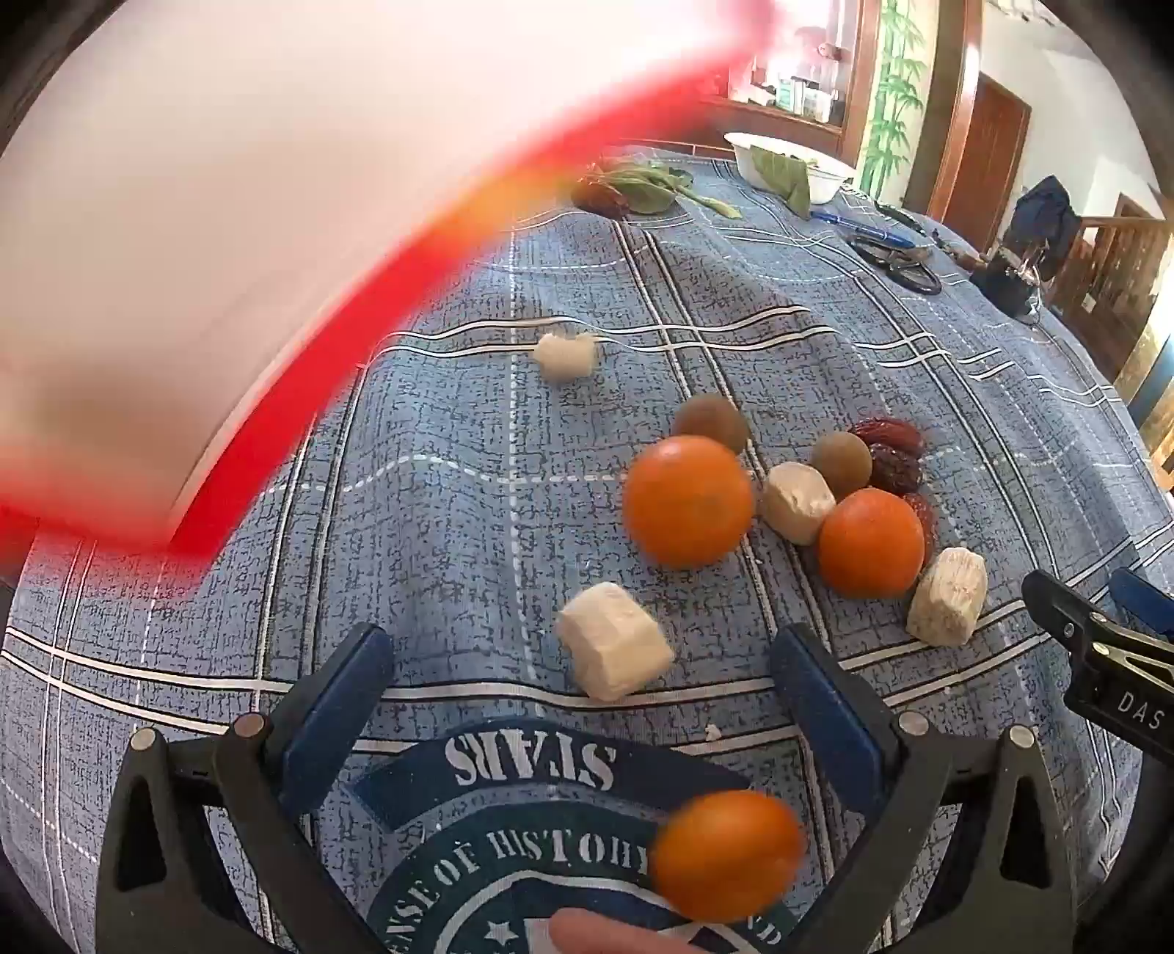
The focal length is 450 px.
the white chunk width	2.0 centimetres.
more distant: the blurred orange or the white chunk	The white chunk.
